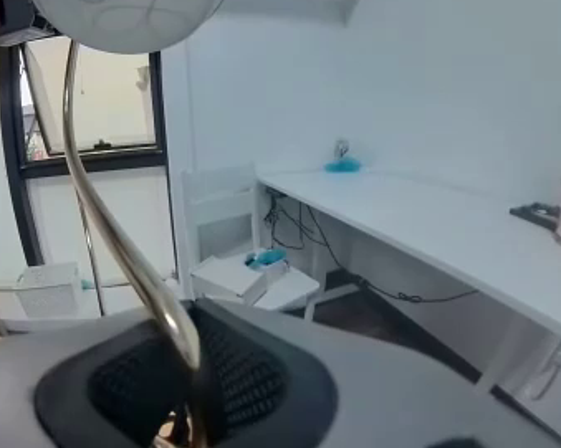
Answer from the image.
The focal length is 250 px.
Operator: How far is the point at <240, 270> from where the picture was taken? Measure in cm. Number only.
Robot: 91.0
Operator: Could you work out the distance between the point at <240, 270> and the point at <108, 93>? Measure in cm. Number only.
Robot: 125.6
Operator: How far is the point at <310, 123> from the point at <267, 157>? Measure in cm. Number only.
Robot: 30.2
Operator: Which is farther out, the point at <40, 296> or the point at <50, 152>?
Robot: point at <50, 152>
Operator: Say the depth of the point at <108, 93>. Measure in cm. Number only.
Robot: 107.6
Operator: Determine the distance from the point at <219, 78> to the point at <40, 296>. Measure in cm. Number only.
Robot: 145.8
